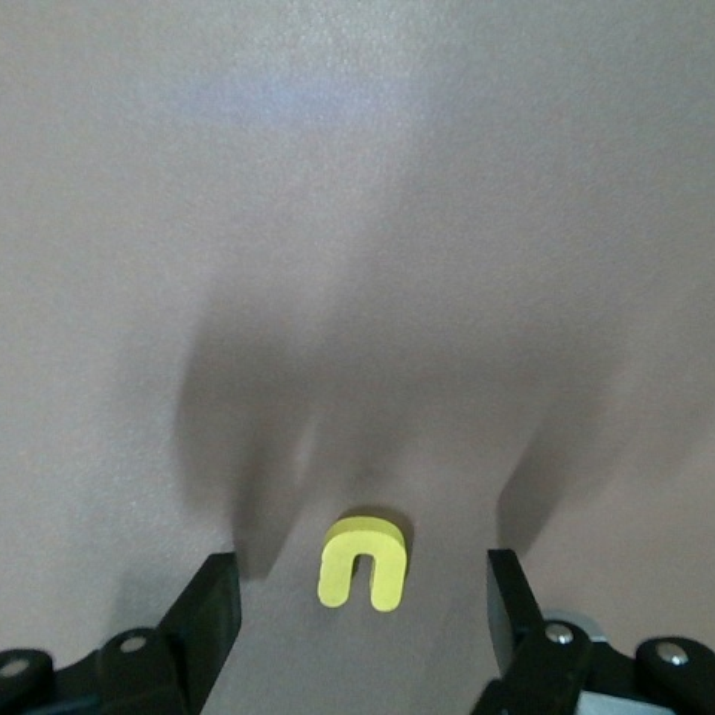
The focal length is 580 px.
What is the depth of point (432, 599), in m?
0.165
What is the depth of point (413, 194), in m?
0.141
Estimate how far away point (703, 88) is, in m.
0.139
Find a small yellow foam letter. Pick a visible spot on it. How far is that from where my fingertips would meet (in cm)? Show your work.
Where the fingertips would meet: pixel (363, 569), depth ≈ 16.4 cm
Small yellow foam letter: pixel (353, 536), depth ≈ 15.1 cm
Ahead = object depth − fingertip depth = 15.1 − 16.4 = -1.3 cm
Right of the fingertips ≈ -0.2 cm
Down from the fingertips ≈ -1.3 cm
Straight-line distance = √(ahead² + right² + down²) = √((-1.3)² + (-0.2)² + (-1.3)²) = 1.8 cm
